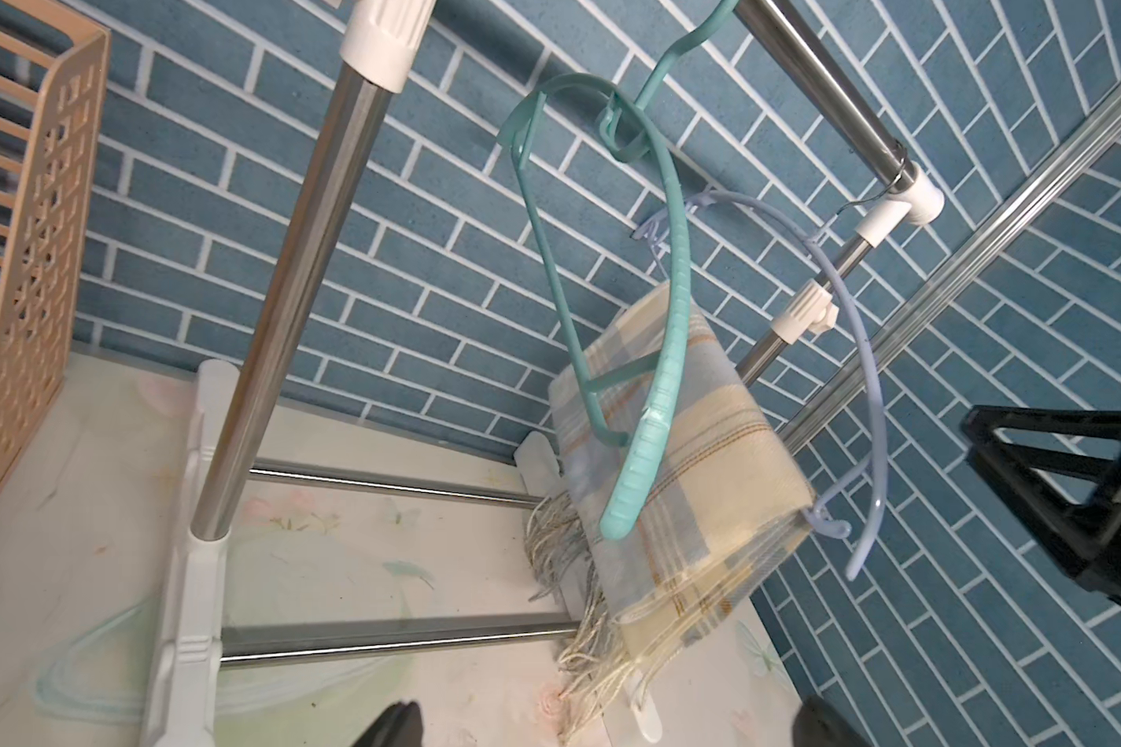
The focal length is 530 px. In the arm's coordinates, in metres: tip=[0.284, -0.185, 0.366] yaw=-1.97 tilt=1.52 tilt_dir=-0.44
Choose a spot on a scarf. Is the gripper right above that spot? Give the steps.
Scarf: at (724, 458)
Going straight down, the gripper lands: below the image
Offset right in the image ~ 0.158 m
Offset up in the image ~ 0.273 m
Image right, in the arm's axes = (cos(yaw), sin(yaw)) = (cos(-1.97), sin(-1.97)) = (-0.389, -0.921)
Image up, in the arm's axes = (-sin(yaw), cos(yaw)) = (0.921, -0.389)
Move = offset right * image right + offset up * image up = 0.158 * (-0.389, -0.921) + 0.273 * (0.921, -0.389) = (0.190, -0.252) m
Goal = tip + move = (0.284, -0.185) + (0.190, -0.252) = (0.474, -0.437) m
Length of the move = sqrt(0.190**2 + (-0.252)**2) = 0.316 m
Lined up (within 0.02 m)? 0.316 >= 0.02, so no
